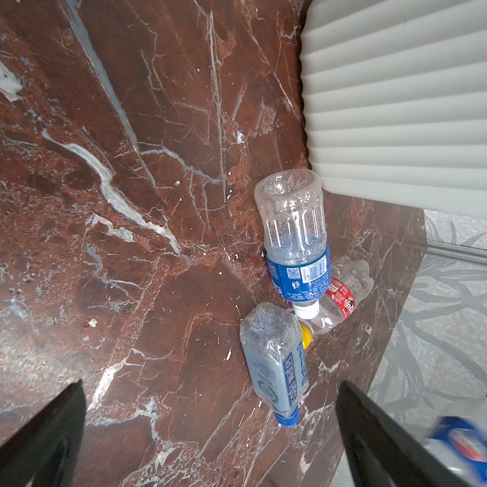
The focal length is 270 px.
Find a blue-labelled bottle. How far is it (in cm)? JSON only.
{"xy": [288, 195], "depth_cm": 24.2}
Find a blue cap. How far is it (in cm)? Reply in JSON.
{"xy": [288, 421], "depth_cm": 35.0}
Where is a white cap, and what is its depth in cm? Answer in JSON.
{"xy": [307, 311], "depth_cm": 31.9}
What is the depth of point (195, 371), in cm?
28.2
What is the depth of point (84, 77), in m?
0.168
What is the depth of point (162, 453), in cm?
27.4
